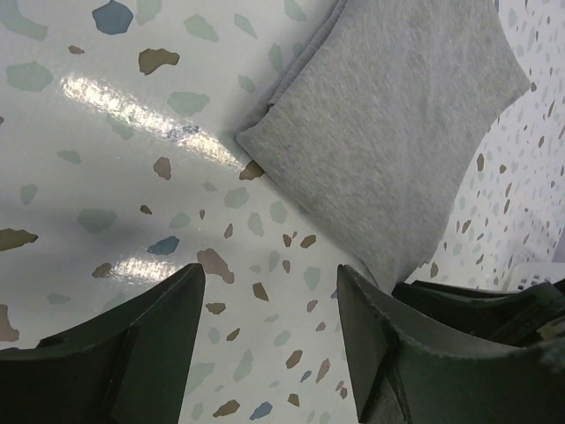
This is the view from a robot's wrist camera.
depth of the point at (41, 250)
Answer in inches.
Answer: About 5.6 inches.
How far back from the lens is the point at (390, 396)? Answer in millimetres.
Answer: Around 76 millimetres.
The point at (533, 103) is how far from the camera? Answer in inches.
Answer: Roughly 16.6 inches.
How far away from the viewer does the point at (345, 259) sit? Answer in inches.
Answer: Depth: 10.4 inches.
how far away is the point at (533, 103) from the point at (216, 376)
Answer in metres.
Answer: Estimated: 0.471 metres.
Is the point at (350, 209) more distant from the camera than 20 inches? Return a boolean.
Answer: False
